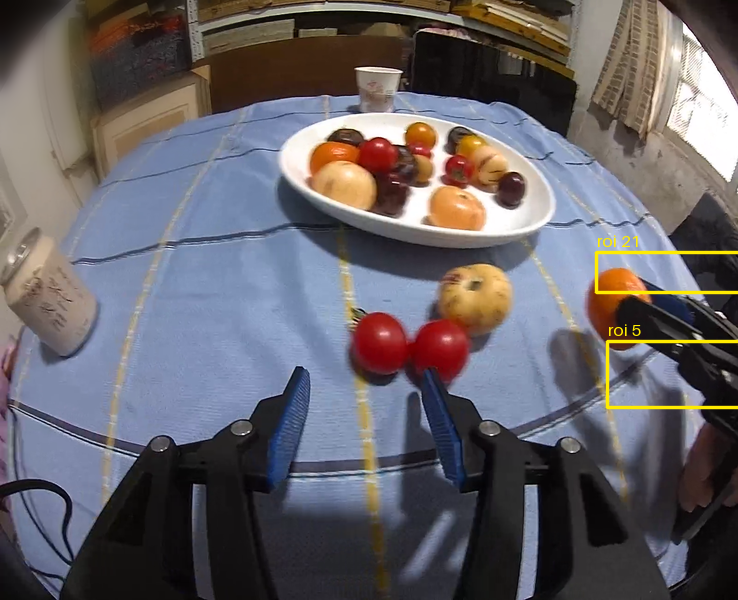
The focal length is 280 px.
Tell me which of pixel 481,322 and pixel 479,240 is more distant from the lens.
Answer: Pixel 479,240
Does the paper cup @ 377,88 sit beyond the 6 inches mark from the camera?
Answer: Yes
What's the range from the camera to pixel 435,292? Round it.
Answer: Approx. 7 inches
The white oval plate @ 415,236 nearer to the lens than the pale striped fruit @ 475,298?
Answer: No
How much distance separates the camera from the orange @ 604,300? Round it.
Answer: Approx. 4 inches
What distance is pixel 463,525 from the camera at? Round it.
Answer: Approx. 4 inches
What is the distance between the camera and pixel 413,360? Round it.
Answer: Approx. 5 inches
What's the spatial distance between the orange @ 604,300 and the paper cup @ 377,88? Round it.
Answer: Approx. 17 inches
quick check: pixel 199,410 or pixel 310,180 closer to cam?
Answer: Pixel 199,410
